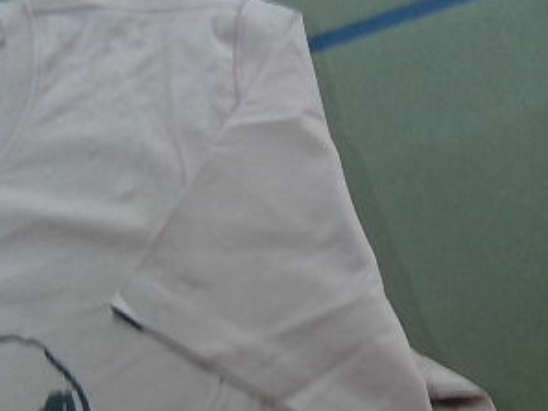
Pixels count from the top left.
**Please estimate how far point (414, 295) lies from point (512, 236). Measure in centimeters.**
My estimate is 5.6 cm.

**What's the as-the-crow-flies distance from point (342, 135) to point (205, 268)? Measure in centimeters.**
approx 10.0 cm

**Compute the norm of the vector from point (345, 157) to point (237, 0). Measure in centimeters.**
Approximately 11.6 cm.

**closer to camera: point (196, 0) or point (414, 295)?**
Pretty sure it's point (414, 295).

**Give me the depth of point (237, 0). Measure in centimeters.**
Maybe 49.4 cm.

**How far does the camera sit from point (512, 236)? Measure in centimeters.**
Approximately 41.4 cm.

